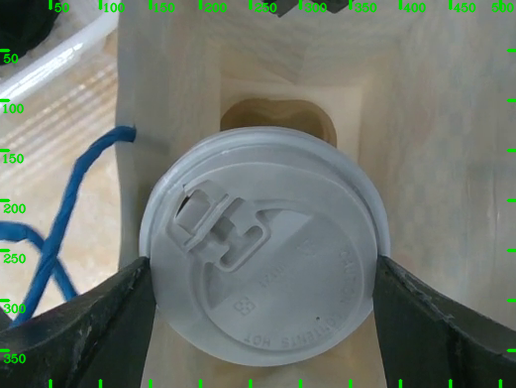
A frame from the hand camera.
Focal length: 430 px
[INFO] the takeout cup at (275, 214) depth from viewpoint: 14.0 cm
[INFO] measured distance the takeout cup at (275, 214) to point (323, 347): 4.9 cm
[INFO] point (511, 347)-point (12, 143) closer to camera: point (511, 347)
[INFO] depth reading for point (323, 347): 14.5 cm
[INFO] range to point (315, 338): 14.5 cm
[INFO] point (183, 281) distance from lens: 14.0 cm
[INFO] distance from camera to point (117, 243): 41.5 cm
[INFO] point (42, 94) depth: 41.5 cm
